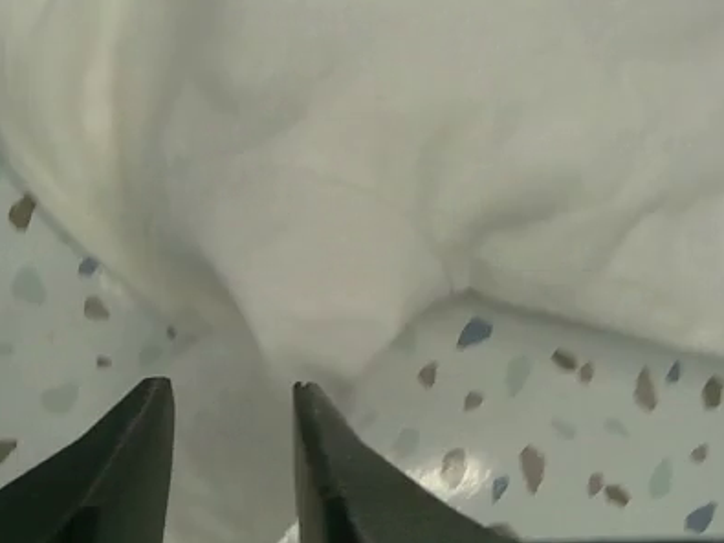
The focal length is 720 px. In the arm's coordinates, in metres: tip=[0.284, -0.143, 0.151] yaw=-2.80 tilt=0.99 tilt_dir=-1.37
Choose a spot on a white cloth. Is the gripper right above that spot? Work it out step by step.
White cloth: pixel (329, 79)
Where the gripper would land: (169, 386)
Offset right in the picture ≈ 0.057 m
Offset up in the picture ≈ 0.120 m
Picture right, in the arm's axes = (cos(yaw), sin(yaw)) = (cos(-2.80), sin(-2.80)) = (-0.942, -0.335)
Picture up, in the arm's axes = (-sin(yaw), cos(yaw)) = (0.335, -0.942)
Move = offset right × picture right + offset up × picture up = 0.057 × (-0.942, -0.335) + 0.120 × (0.335, -0.942) = (-0.013, -0.132) m
Goal = tip + move = (0.284, -0.143) + (-0.013, -0.132) = (0.271, -0.275) m
Distance to move = √((-0.013)² + (-0.132)²) = 0.133 m
Lined up (within 0.02 m)? 0.133 ≥ 0.02, so no
